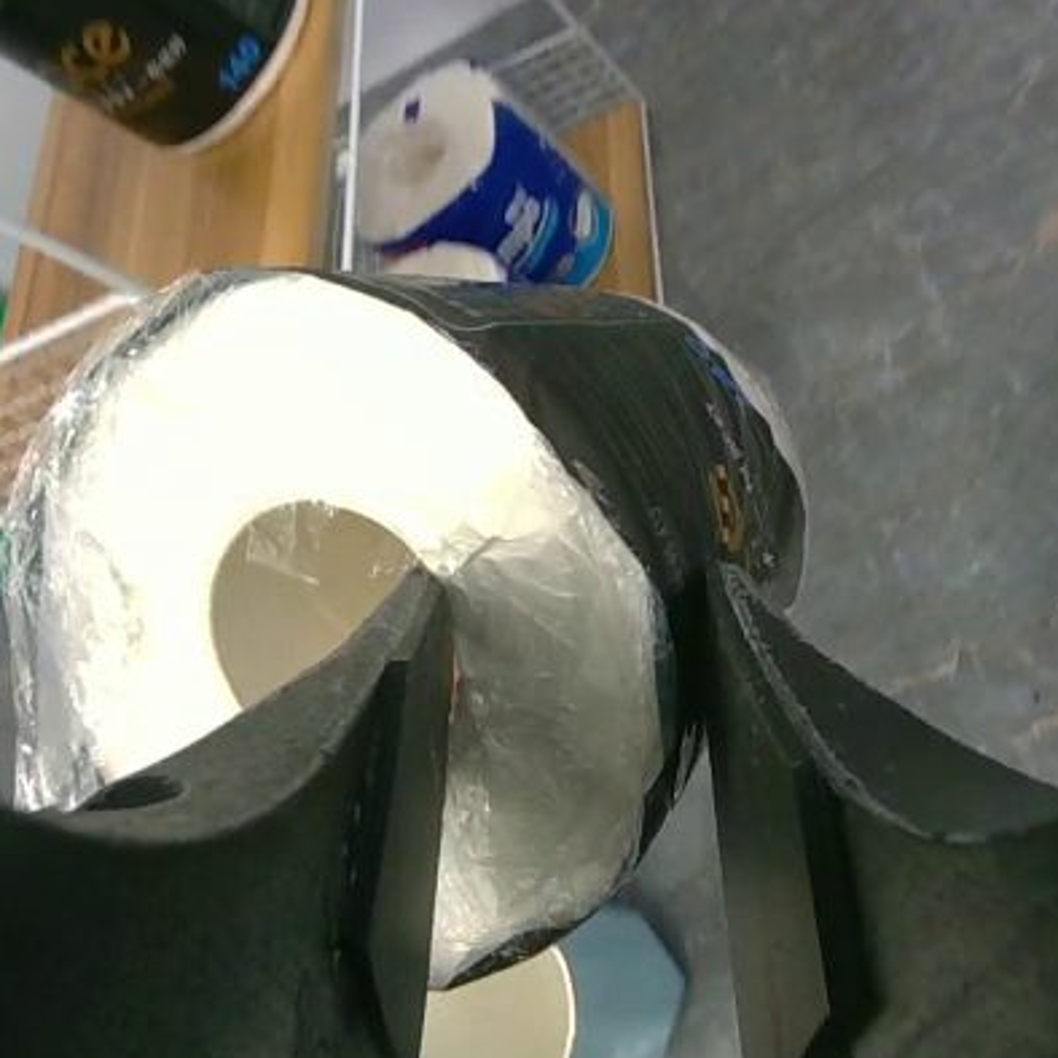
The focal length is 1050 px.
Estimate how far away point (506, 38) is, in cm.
74.3
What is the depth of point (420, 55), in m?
0.795
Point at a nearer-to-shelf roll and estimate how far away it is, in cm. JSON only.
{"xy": [285, 439], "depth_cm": 13.5}
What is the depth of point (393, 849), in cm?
8.8
